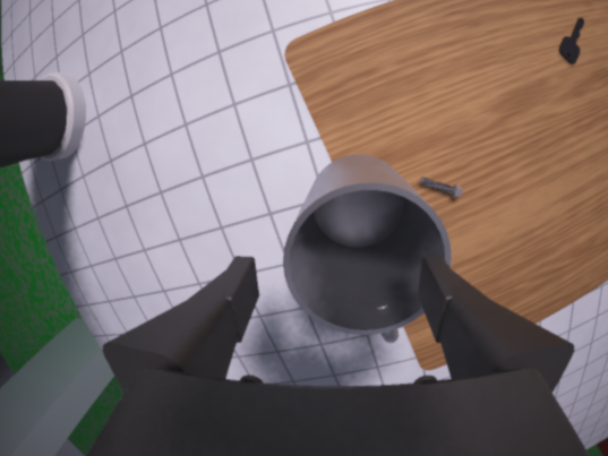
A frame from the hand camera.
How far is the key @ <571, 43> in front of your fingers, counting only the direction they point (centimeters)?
12
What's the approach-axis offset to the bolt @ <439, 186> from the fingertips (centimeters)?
11
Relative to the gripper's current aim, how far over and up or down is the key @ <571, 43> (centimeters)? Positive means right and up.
[21, 15]
